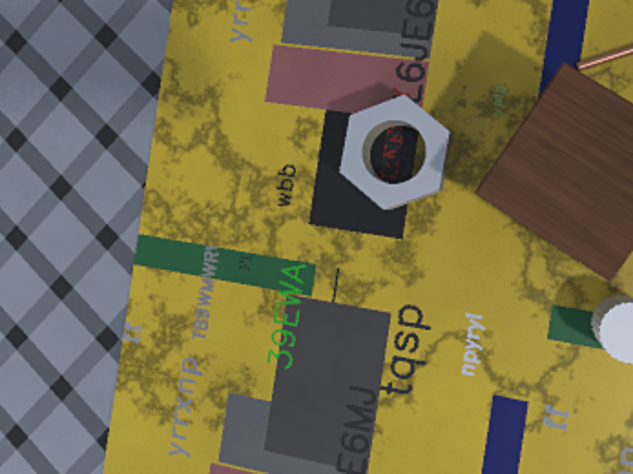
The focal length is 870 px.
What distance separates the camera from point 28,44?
38.5cm

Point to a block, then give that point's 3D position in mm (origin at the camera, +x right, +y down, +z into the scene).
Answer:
(588, 170), at (88, -22, 285)

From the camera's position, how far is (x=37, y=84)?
0.384m

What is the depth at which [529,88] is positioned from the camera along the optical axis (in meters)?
0.339

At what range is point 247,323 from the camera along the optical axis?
14.36 inches

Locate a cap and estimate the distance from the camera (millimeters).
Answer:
[628, 329], 307 millimeters

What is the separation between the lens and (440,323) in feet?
1.142

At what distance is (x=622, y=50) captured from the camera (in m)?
0.328

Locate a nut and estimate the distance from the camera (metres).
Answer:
[367, 135], 0.333 metres
